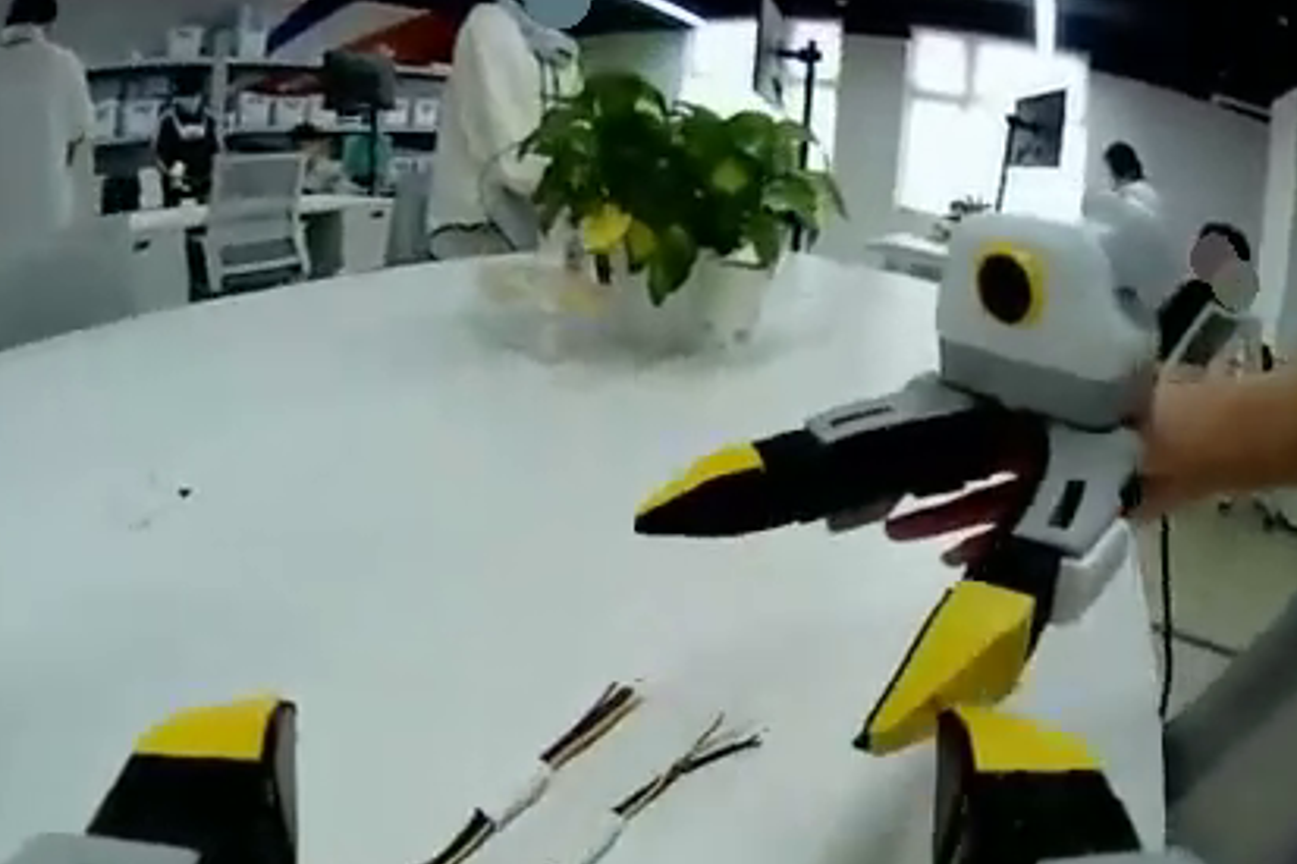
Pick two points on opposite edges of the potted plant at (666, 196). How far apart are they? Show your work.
Physical size ≈ 24.1 cm
Edges: (601, 280), (729, 116)
Size in the image = √((729 − 601)² + (280 − 116)²) = 208 px
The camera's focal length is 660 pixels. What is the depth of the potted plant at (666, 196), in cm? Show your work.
Depth = focal length × physical size ÷ size in the image = 660 × 24.1 ÷ 208 = 76.5 cm
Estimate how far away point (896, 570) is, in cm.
38.6
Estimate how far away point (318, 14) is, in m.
4.96
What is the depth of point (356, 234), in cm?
313.5
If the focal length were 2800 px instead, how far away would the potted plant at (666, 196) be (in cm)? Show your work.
Depth = focal length × physical size ÷ size in the image = 2800 × 24.1 ÷ 208 = 324.4 cm
